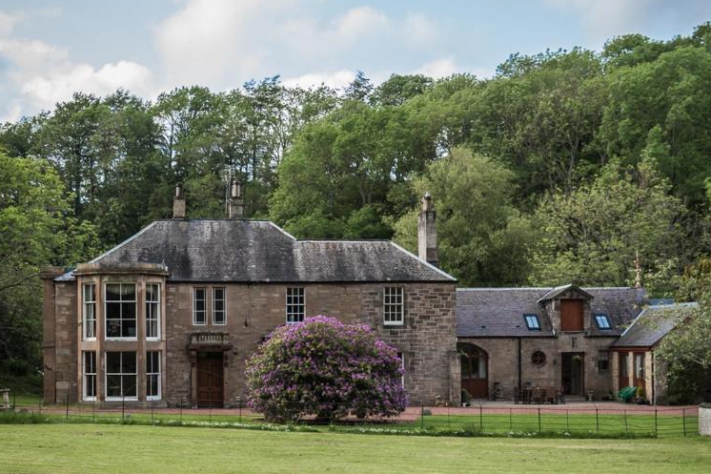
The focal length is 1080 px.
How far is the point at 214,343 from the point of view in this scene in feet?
153

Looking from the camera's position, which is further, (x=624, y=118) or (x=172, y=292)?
(x=624, y=118)

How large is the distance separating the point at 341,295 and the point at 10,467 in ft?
88.7

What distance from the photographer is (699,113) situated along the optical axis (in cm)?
7544

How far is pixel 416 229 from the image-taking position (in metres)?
65.3

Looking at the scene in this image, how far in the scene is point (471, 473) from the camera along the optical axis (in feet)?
78.1

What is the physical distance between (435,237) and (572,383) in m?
10.4

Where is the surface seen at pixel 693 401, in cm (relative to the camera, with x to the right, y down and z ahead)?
(1500, 732, 4762)

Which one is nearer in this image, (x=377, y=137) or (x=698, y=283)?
(x=698, y=283)

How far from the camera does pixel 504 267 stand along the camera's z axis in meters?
67.0

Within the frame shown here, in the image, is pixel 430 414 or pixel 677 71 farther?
pixel 677 71

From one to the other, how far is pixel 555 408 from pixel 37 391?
28214mm

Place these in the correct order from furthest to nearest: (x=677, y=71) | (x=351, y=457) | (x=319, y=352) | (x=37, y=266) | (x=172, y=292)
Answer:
(x=677, y=71), (x=37, y=266), (x=172, y=292), (x=319, y=352), (x=351, y=457)

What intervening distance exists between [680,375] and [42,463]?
32.1 m

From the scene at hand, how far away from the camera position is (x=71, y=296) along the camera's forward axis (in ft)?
153

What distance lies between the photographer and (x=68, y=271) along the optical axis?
48152mm

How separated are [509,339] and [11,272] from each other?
26.1 m

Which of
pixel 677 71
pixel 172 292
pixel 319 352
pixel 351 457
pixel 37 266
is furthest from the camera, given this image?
pixel 677 71

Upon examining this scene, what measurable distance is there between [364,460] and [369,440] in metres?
5.70

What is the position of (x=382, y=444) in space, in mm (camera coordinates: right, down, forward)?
(773, 5916, 30547)

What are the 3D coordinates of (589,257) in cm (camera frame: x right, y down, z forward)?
(1389, 119, 6385)

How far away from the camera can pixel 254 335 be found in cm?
4752

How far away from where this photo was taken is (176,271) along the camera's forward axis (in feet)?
155
